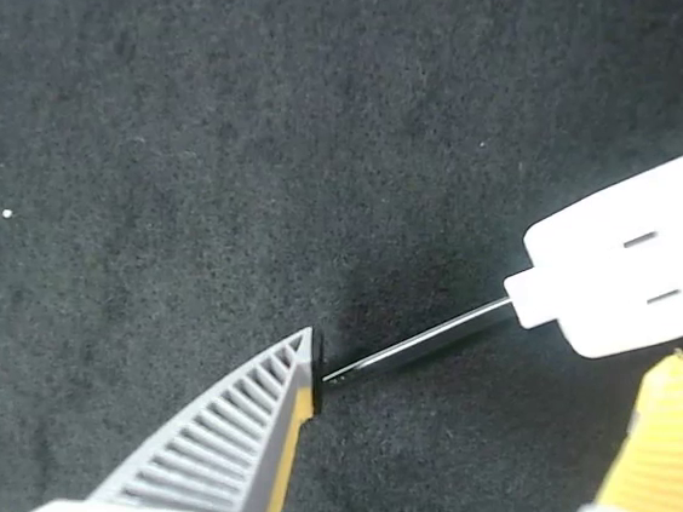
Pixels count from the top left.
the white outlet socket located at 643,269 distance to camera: 10.2 cm
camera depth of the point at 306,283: 13.2 cm
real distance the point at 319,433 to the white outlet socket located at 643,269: 8.3 cm
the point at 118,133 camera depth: 13.3 cm
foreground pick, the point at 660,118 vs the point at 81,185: the point at 660,118
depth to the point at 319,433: 13.8 cm
